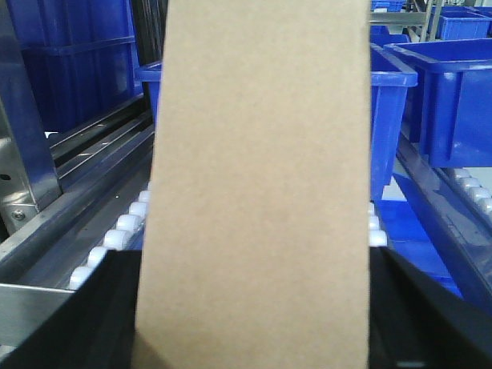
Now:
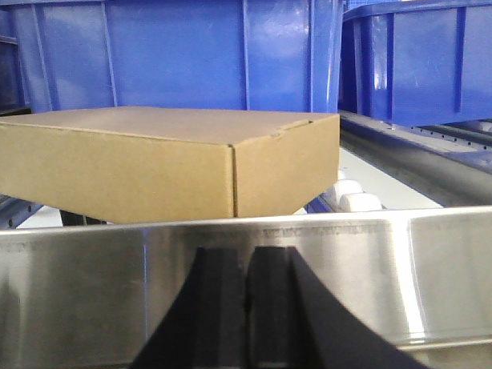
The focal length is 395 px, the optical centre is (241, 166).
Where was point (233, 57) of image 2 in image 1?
hidden
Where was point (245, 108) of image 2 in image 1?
hidden
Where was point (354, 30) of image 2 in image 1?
[425, 79]
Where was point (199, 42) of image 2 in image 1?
hidden
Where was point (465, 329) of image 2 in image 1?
out of view
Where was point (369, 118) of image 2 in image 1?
[423, 168]
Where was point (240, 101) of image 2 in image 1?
hidden
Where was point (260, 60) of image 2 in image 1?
hidden
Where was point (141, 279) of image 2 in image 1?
hidden
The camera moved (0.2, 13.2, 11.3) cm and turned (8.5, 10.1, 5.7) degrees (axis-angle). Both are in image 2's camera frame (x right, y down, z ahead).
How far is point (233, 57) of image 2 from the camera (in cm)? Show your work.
Match in image 1: hidden, so can't triangulate
Depth ≈ 40.1 cm
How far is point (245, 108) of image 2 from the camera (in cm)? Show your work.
Match in image 1: hidden, so can't triangulate
Depth ≈ 41.6 cm
